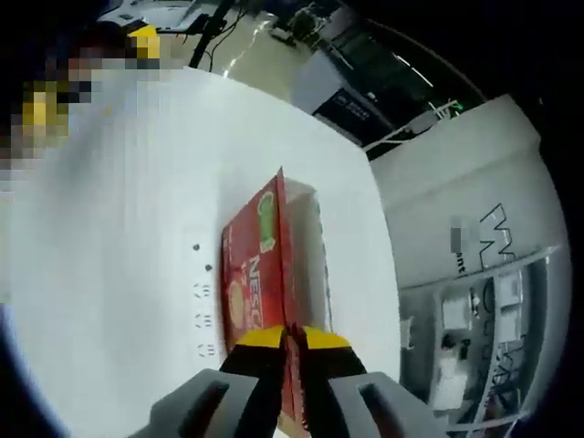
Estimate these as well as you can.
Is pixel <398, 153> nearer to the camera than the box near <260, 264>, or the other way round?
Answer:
box near <260, 264>
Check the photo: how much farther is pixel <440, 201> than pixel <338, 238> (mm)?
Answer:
1243
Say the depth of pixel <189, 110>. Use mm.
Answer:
289
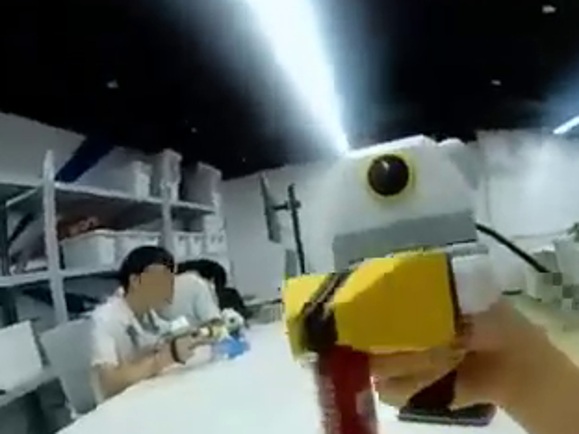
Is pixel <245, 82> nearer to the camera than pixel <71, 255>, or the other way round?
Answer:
pixel <71, 255>
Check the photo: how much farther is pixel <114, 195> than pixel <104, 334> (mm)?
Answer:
1593
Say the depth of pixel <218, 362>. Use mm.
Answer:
1314
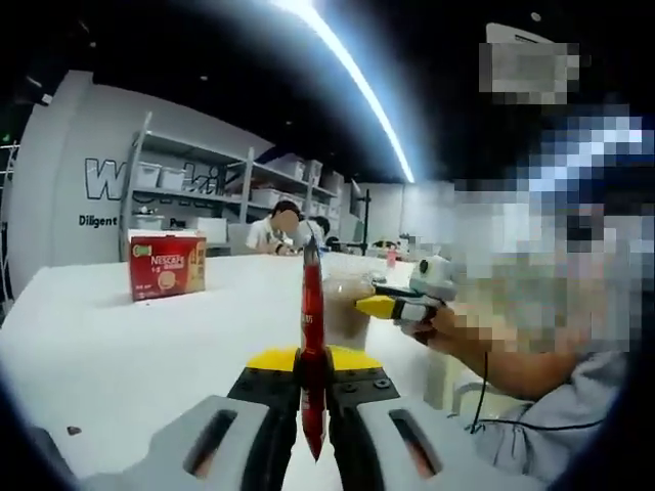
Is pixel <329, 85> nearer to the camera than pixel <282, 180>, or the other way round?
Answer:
pixel <329, 85>
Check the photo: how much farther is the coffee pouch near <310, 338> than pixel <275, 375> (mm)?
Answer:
22
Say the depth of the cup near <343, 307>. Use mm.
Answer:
268
